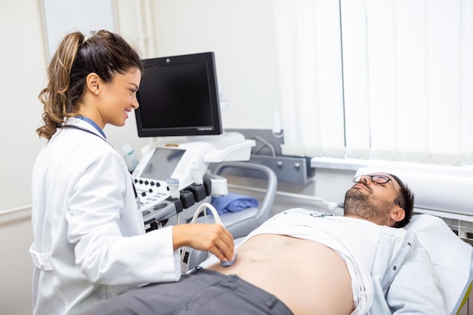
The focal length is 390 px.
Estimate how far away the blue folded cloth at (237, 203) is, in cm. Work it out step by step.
Endpoints: (215, 208), (256, 198)
True size ≈ 22.0 cm
Size in pixels = √((256 − 215)² + (208 − 198)²) = 42 px
Depth = focal length × true size ÷ size in pixels = 390 × 22.0 ÷ 42 = 204.3 cm
